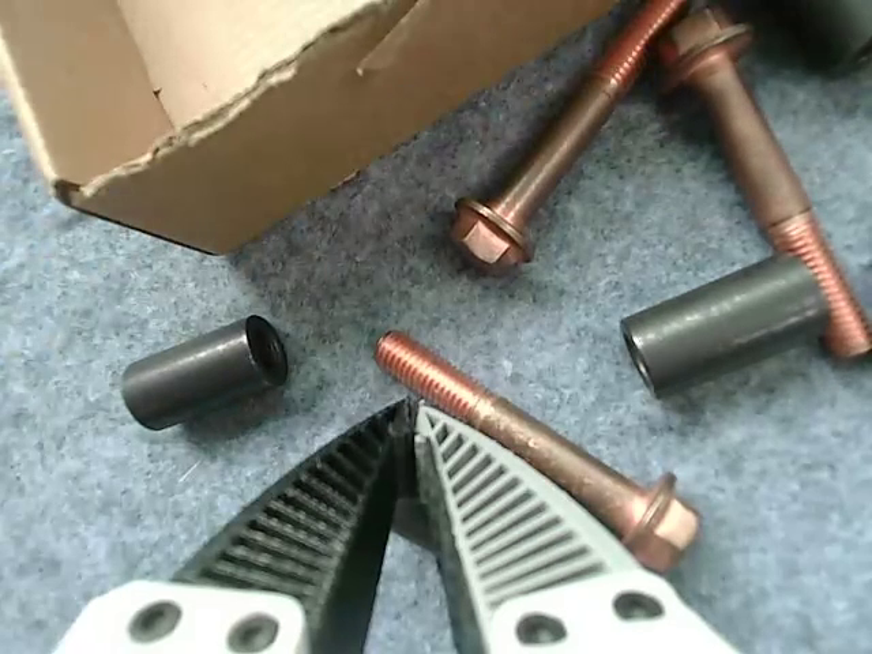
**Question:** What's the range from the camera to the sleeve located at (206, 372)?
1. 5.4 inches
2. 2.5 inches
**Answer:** 1

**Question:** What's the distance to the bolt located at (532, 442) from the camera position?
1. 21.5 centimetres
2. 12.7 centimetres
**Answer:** 2

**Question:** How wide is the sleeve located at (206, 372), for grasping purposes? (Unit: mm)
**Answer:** 17 millimetres.

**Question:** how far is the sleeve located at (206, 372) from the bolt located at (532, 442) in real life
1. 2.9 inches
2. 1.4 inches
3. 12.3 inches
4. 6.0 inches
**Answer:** 1

